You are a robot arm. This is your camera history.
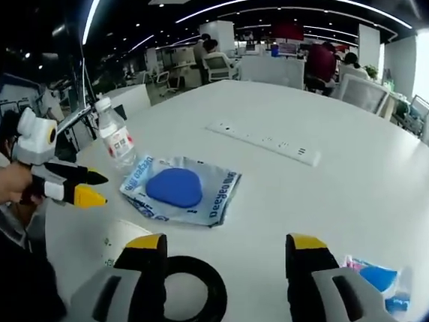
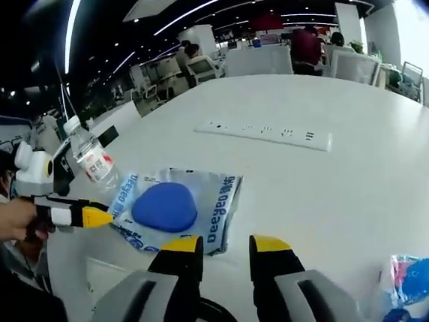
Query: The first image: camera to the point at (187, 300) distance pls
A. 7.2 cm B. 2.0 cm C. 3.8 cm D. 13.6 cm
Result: D
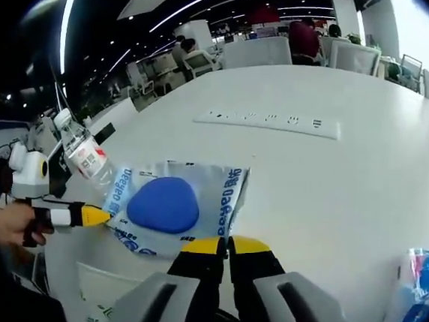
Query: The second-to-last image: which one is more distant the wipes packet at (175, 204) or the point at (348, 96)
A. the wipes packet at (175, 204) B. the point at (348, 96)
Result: B
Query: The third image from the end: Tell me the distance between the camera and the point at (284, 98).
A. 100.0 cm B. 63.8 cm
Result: B
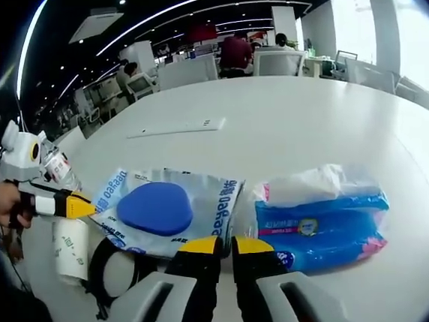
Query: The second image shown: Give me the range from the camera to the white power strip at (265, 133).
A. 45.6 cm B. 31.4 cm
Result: B
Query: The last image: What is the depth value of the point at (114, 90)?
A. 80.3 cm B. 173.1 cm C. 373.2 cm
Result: C
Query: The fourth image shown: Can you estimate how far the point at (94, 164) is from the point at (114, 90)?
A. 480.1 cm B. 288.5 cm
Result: A
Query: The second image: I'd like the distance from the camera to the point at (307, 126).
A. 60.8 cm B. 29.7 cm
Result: B
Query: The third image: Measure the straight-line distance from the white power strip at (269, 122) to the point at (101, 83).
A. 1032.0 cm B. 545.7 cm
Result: B
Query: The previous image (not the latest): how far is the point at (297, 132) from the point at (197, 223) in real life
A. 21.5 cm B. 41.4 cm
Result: A
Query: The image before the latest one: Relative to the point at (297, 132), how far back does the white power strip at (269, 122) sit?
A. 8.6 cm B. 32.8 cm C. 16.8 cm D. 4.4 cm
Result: D
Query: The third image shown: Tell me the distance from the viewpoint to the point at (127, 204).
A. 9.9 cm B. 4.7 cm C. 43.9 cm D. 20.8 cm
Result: D
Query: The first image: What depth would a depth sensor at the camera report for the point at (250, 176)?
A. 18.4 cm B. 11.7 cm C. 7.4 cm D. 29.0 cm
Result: D
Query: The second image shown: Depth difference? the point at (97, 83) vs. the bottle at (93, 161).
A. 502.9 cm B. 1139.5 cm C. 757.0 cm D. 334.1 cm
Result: D
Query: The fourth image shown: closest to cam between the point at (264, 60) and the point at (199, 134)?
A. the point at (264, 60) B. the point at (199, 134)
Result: B
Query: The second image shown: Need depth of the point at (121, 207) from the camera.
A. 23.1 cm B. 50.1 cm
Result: A
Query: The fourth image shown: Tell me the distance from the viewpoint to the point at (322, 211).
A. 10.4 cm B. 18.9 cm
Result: A
